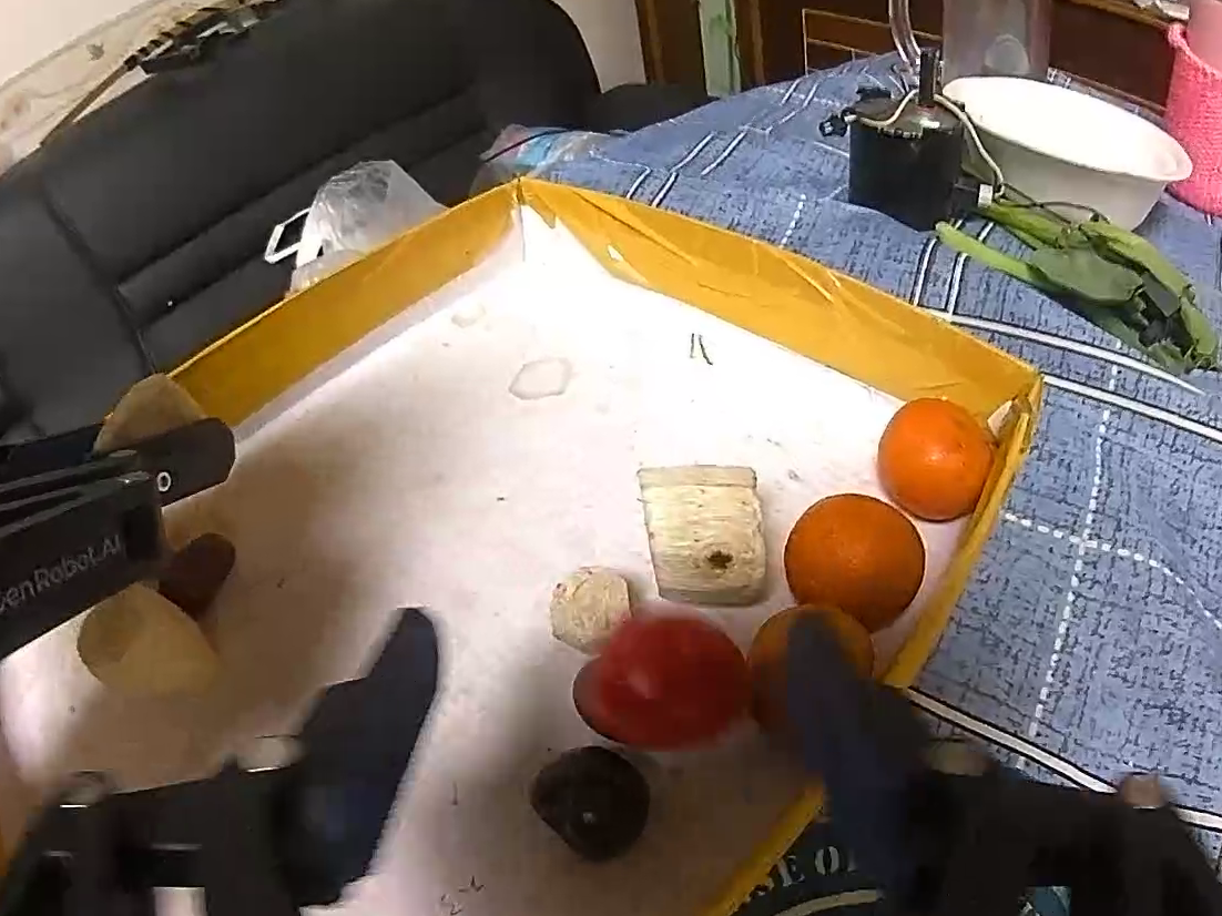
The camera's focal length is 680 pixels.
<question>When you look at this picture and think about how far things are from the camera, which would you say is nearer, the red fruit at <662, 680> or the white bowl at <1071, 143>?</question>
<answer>The red fruit.</answer>
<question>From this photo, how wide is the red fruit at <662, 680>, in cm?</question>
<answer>Approximately 3.5 centimeters.</answer>
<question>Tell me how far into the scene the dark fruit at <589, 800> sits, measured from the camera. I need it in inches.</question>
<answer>Approximately 5.1 inches.</answer>
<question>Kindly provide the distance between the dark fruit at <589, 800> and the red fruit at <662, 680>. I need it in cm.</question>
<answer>Approximately 3.1 centimeters.</answer>
